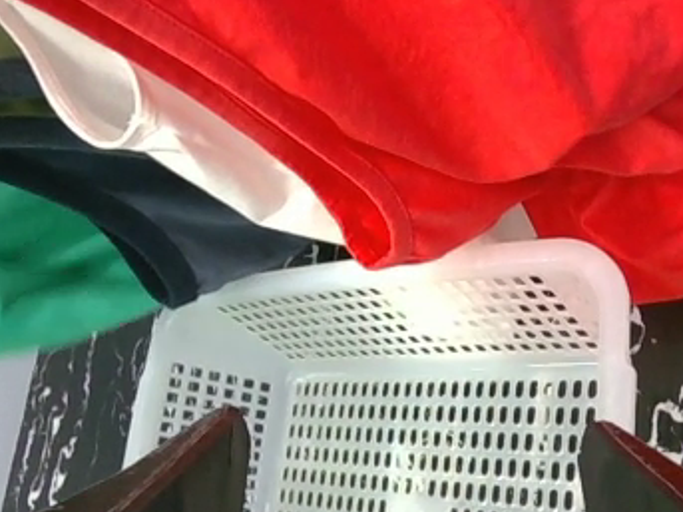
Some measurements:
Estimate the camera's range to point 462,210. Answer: approx. 34.6 centimeters
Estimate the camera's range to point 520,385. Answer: approx. 46.6 centimeters
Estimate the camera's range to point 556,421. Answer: approx. 44.0 centimeters
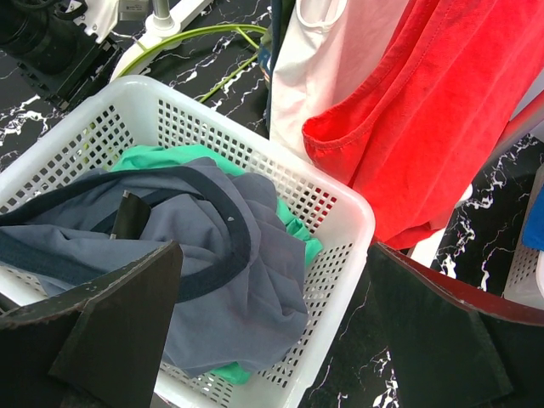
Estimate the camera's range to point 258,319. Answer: approx. 27.3 centimeters
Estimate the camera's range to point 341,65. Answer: approx. 30.0 centimeters
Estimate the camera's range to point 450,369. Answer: approx. 8.0 centimeters
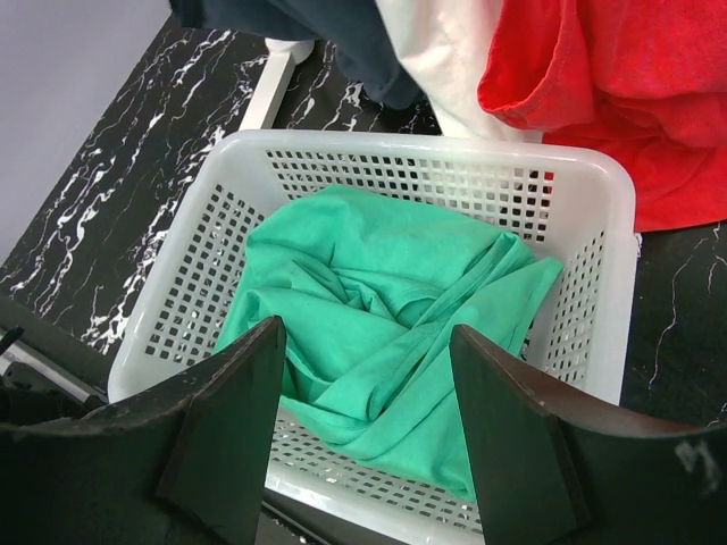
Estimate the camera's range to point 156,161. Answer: approx. 58.7 centimeters
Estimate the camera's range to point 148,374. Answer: approx. 35.8 centimeters
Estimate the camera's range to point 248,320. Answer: approx. 37.9 centimeters
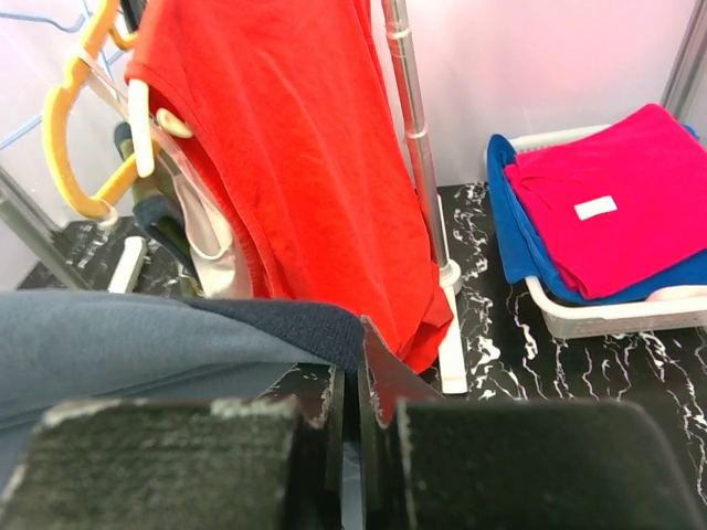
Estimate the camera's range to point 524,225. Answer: approx. 54.3 centimeters
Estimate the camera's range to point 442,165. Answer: approx. 77.0 centimeters
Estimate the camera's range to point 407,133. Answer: approx. 45.5 centimeters
